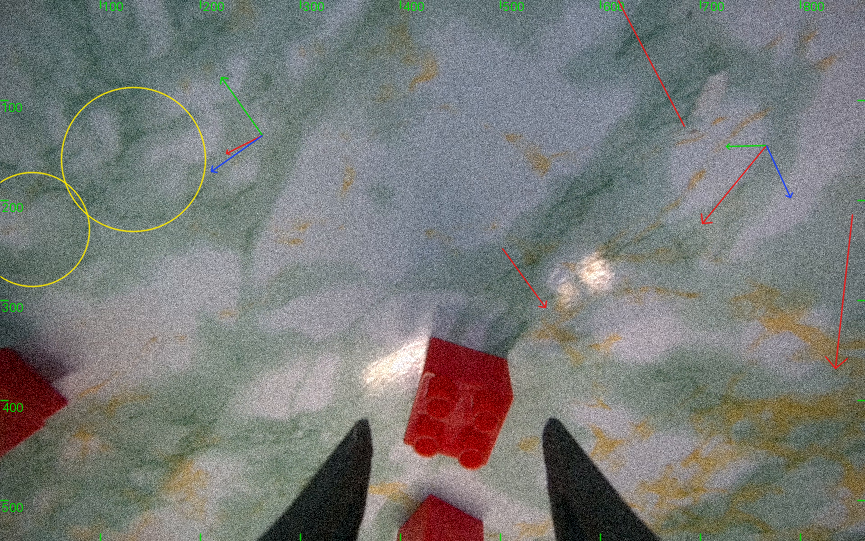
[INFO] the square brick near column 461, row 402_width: 3.0 centimetres
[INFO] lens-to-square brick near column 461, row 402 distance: 10.2 centimetres
